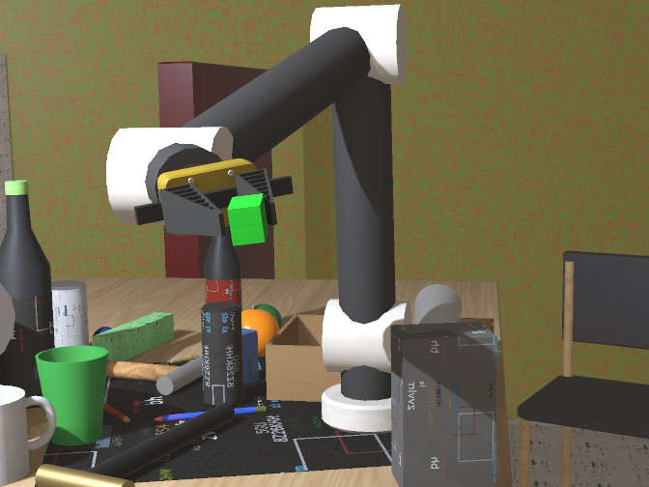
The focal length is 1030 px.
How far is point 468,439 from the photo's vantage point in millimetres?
1052

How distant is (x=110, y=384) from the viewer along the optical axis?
4.848 ft

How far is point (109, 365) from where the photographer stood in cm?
149.8

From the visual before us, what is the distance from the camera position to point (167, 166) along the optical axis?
0.891m

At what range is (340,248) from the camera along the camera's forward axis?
4.074 ft

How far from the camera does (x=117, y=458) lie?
3.602ft

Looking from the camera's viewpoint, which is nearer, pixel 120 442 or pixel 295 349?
pixel 120 442

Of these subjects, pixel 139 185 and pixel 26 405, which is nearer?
pixel 139 185

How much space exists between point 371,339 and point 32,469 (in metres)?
0.417

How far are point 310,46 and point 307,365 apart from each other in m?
0.455

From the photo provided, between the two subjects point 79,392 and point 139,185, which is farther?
point 79,392

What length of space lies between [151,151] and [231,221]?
0.217 meters

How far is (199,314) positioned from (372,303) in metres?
0.770

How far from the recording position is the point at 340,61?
111.5cm

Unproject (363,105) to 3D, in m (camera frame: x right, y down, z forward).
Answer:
(0.045, -0.157, 1.182)

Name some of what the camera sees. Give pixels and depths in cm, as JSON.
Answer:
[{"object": "box", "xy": [443, 405], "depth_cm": 104.4}, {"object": "can", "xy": [222, 353], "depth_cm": 134.2}, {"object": "bottle", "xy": [26, 292], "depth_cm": 134.7}]

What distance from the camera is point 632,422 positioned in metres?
2.762

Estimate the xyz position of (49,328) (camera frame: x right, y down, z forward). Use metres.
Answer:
(-0.369, 0.114, 1.379)
